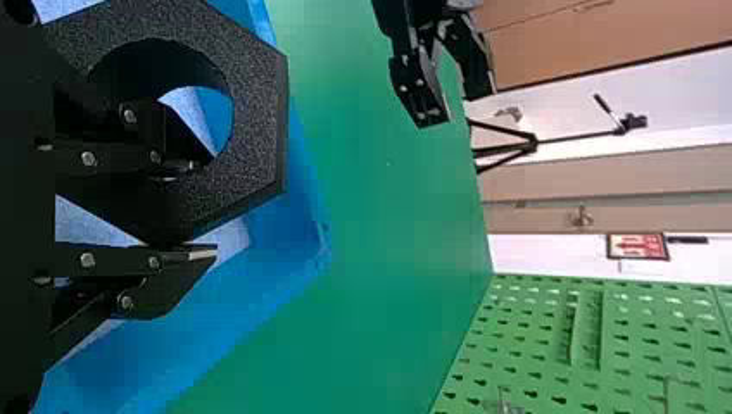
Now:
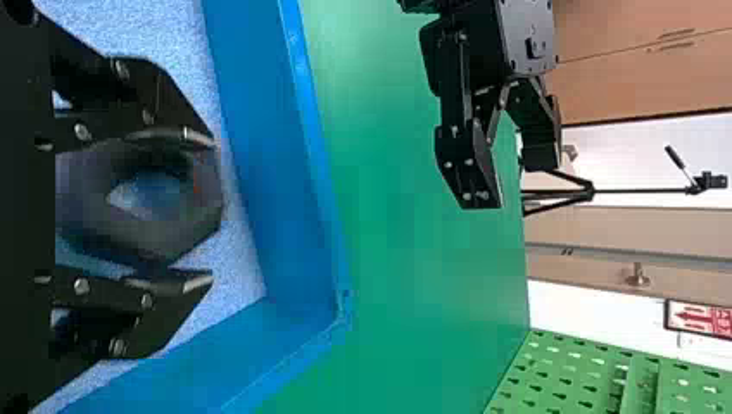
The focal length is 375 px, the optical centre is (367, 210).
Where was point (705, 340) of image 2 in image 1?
[640, 263]
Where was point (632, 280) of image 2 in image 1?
[578, 222]
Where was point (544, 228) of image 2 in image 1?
[498, 186]
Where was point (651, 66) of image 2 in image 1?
[579, 25]
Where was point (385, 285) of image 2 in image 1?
[358, 234]
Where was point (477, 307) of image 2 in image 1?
[443, 254]
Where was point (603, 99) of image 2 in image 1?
[539, 60]
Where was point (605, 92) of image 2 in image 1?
[540, 53]
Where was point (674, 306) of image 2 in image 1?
[614, 238]
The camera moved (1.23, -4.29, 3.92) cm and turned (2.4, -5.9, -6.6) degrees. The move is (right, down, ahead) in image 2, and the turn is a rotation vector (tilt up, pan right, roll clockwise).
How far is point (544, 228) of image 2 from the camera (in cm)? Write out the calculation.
Match in image 1: (498, 186)
Lens distortion: small
With the camera's turn undone = (498, 186) rotated by (-2.4, 5.9, 6.6) degrees = (544, 219)
Shift in y = 219 - 228 = -9 px, too small to triangulate
Depth ≈ 190.4 cm
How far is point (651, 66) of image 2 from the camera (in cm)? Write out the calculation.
Match in image 1: (579, 25)
Lens distortion: small
With the camera's turn undone = (579, 25) rotated by (-2.4, 5.9, 6.6) degrees = (649, 61)
Shift in y = 61 - 66 = -5 px, too small to triangulate
Depth ≈ 200.6 cm
